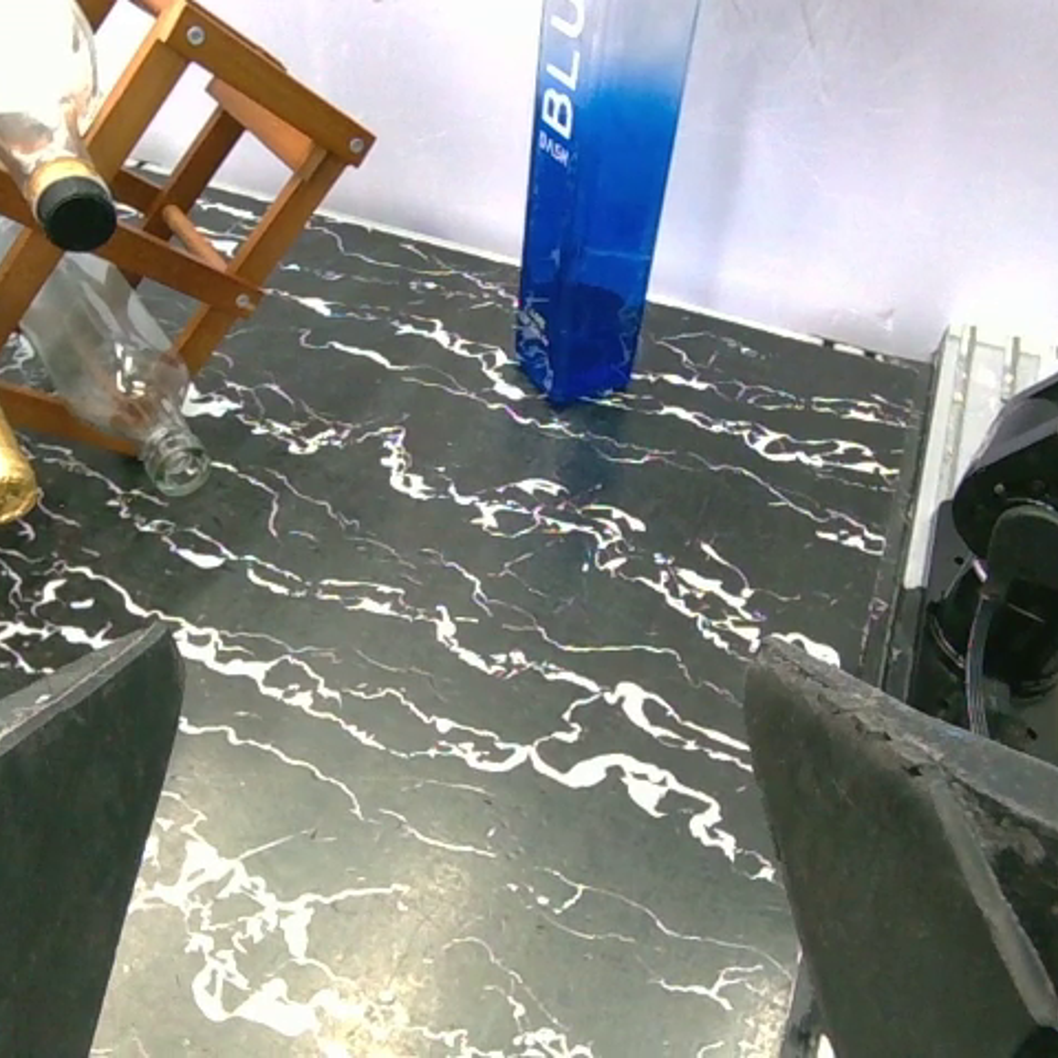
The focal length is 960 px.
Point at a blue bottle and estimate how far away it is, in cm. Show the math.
Location: (600, 199)
Edges: (528, 193), (662, 206)
Span in the image = sqrt((662 - 528)^2 + (206 - 193)^2) = 135 px
Actual span: about 7.6 cm
Depth = focal length * actual span / span in the image = 960 * 7.6 / 135 = 54.0 cm
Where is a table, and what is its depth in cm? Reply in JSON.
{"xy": [435, 574], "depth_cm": 51.3}
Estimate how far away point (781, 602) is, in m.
0.507
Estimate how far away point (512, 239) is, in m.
0.769
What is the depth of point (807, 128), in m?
0.618
